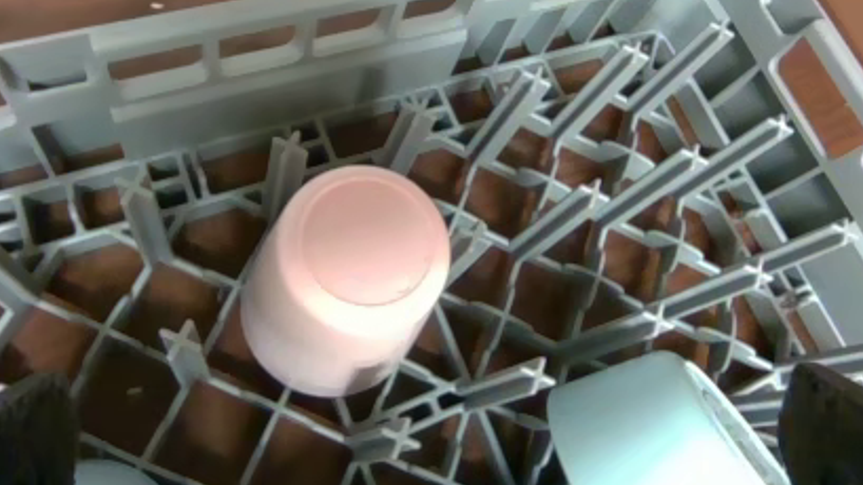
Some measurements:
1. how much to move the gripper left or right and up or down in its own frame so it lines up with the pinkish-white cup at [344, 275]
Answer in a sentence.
The alignment correction needed for the pinkish-white cup at [344, 275] in gripper coordinates is 28 millimetres left and 46 millimetres down.
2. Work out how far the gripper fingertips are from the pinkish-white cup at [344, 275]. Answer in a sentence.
The pinkish-white cup at [344, 275] is located 122 millimetres from the end effector's fingertips.
